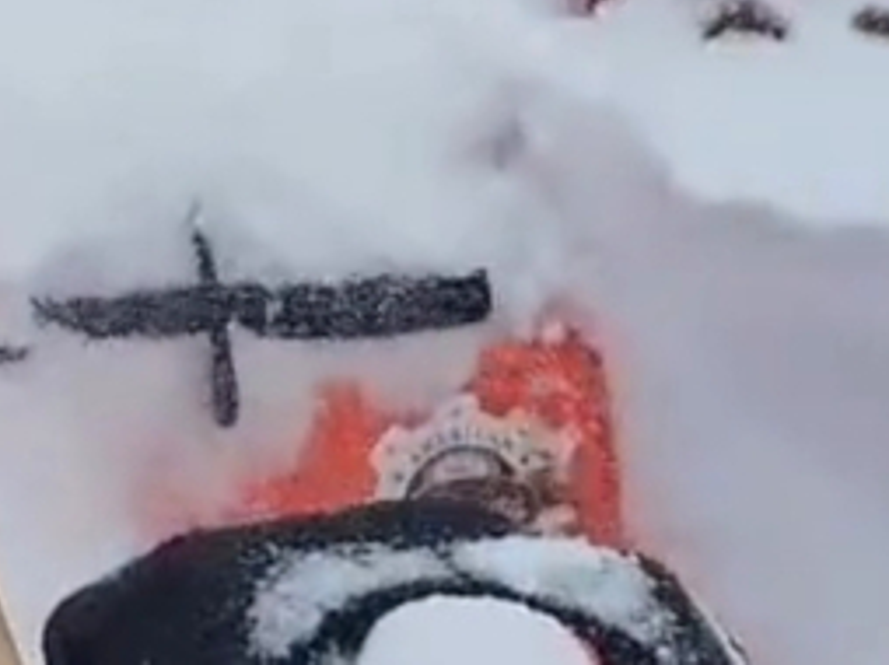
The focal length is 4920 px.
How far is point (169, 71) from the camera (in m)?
2.805
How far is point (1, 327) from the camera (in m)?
2.652
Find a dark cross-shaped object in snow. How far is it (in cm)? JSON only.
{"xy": [274, 313], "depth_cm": 261.0}
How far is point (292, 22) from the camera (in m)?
2.854
